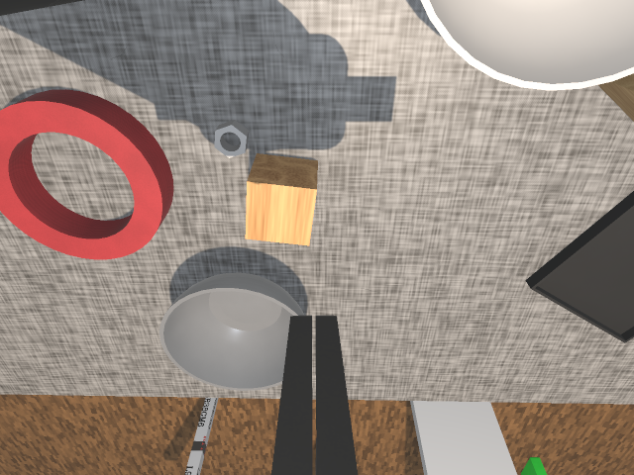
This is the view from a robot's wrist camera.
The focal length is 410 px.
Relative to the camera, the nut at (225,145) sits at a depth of 10 inches.
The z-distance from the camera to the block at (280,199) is 9 inches.
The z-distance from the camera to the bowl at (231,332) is 14 inches.
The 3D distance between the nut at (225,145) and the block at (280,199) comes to 2 inches.
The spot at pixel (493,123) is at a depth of 10 inches.
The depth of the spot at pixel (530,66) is 8 inches.
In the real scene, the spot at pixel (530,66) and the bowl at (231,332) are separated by 11 inches, point to point.
